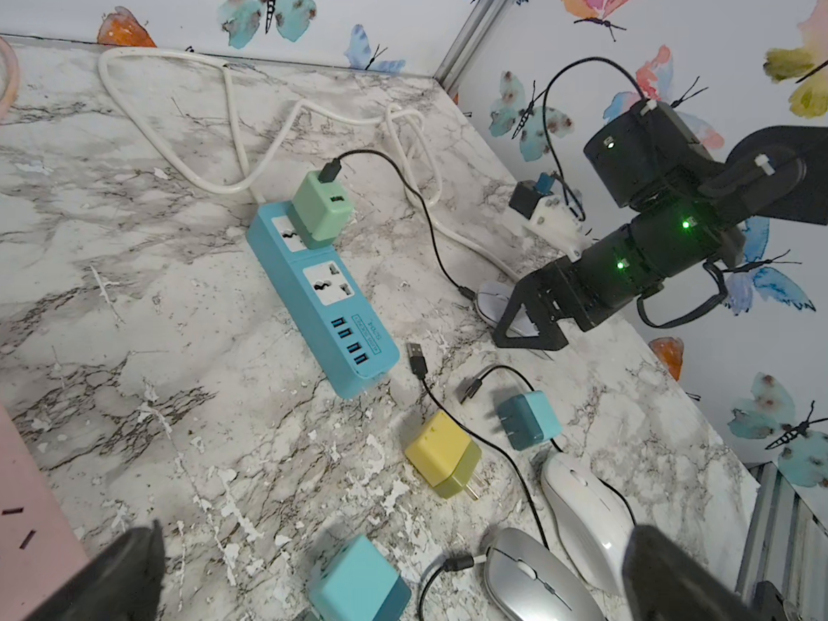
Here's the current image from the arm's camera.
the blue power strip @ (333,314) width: 55 mm.
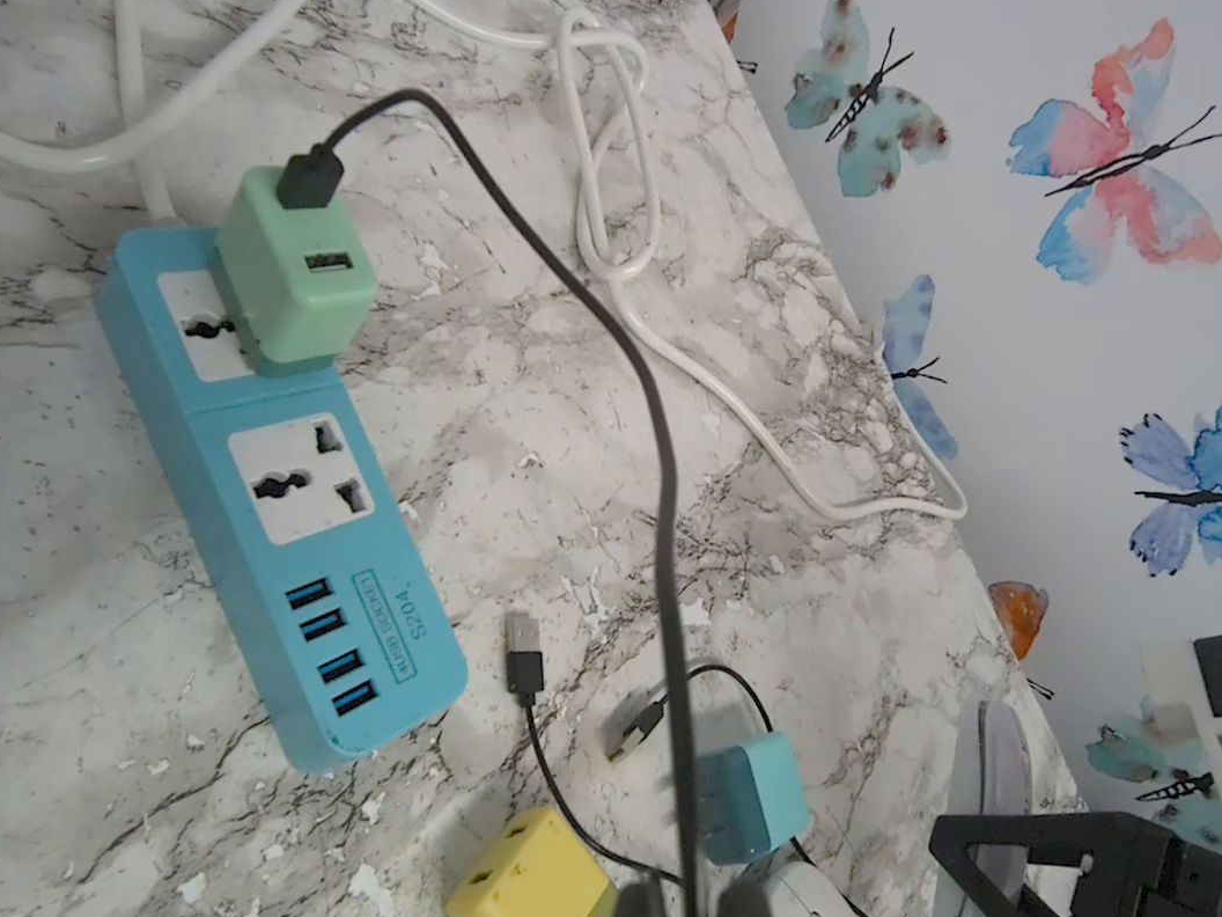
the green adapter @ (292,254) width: 41 mm.
